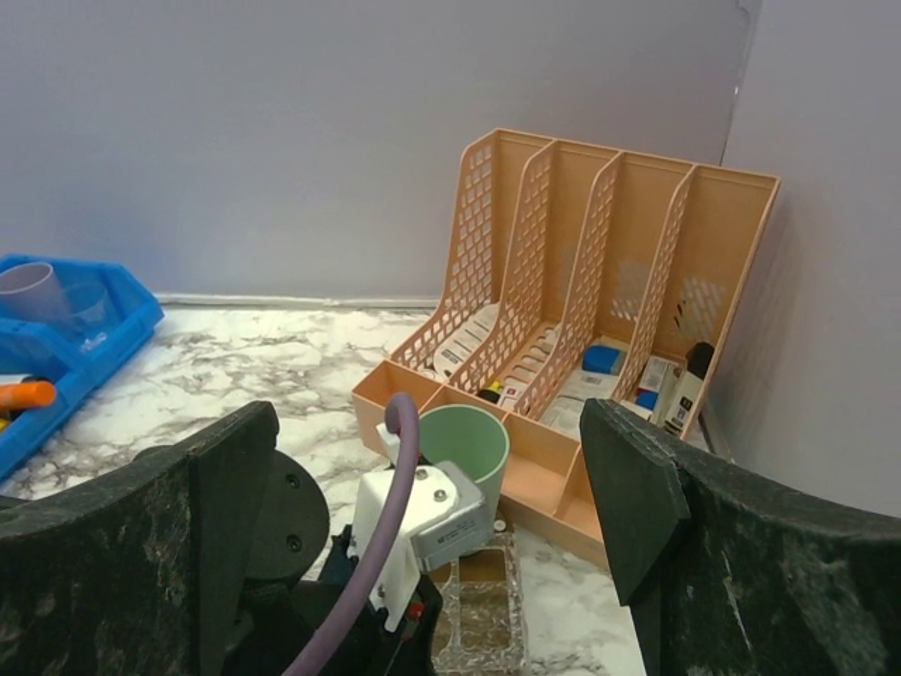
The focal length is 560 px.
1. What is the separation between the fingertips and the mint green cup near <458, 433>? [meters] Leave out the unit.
0.357
